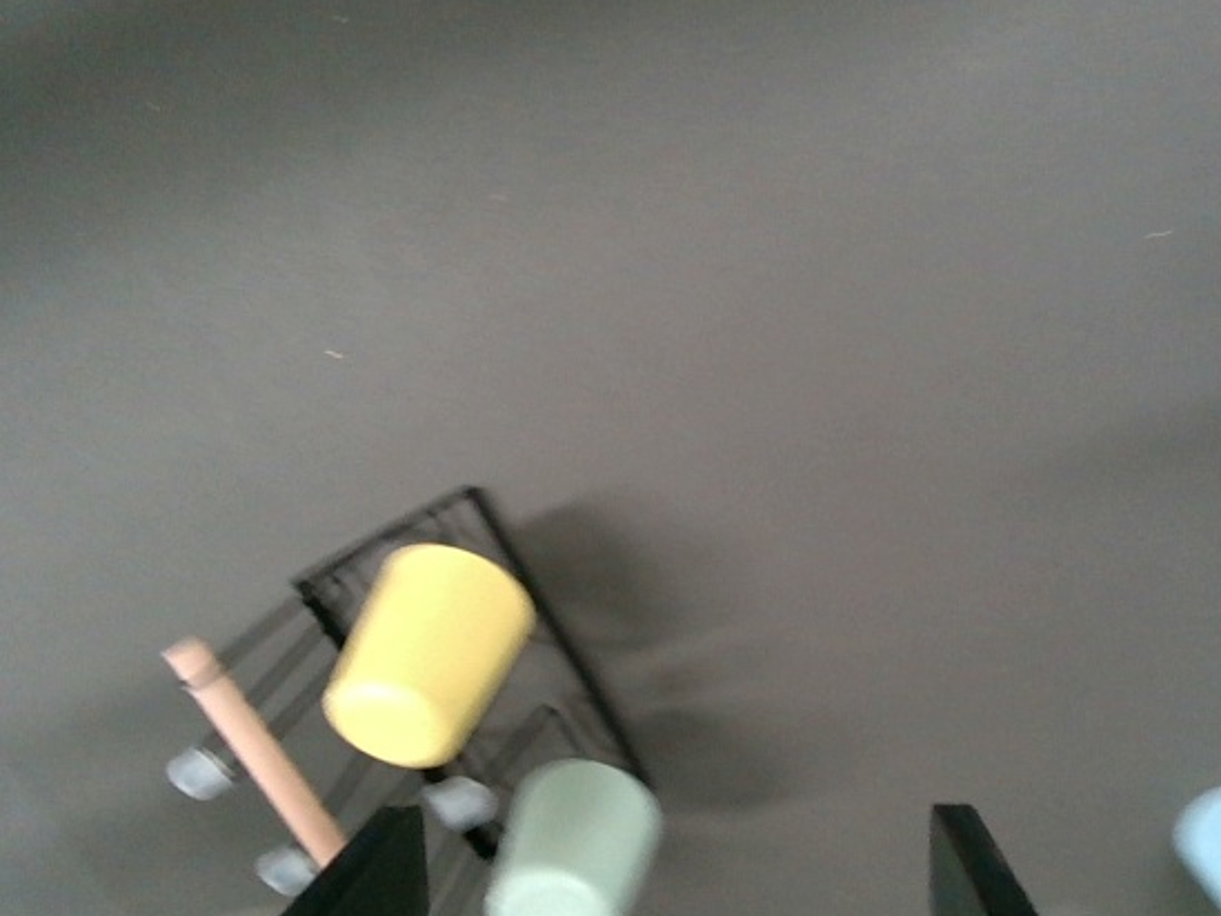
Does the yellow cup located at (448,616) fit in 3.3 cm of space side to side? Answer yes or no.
No.
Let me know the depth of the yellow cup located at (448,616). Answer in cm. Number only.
39.9
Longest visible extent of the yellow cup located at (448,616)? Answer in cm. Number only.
10.2
